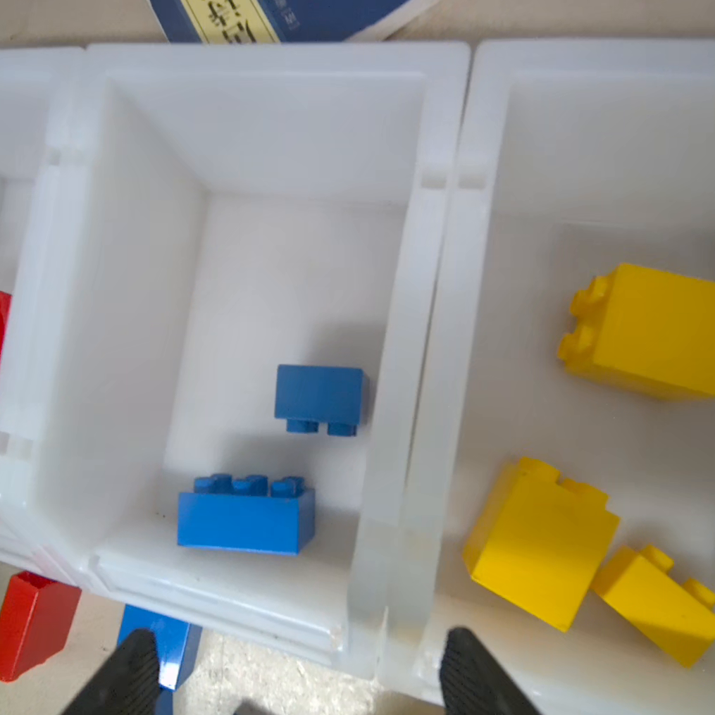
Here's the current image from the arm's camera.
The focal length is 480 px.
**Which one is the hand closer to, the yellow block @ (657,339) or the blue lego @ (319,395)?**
blue lego

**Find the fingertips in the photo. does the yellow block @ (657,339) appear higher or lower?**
higher

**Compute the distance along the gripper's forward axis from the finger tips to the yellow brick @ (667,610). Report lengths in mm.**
47

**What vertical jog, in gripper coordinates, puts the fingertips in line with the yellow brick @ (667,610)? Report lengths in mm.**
down by 44

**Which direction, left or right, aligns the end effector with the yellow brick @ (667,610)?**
right

